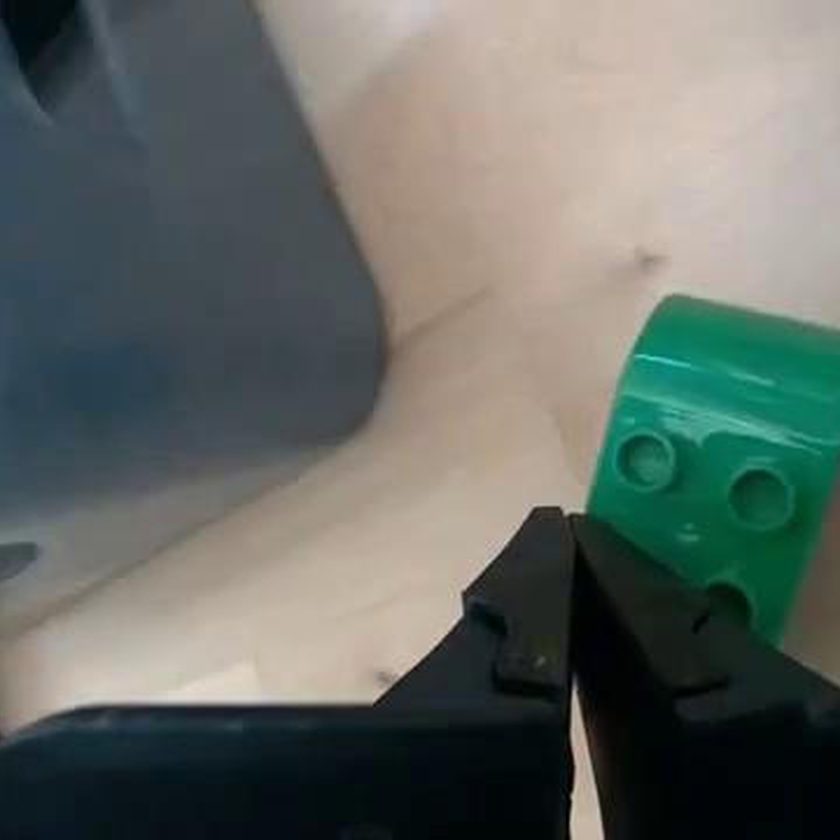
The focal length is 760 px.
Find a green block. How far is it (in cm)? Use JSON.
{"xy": [726, 486], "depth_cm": 9.4}
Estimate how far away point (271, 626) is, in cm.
16.8
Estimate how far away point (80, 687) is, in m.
0.204
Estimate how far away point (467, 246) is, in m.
0.137
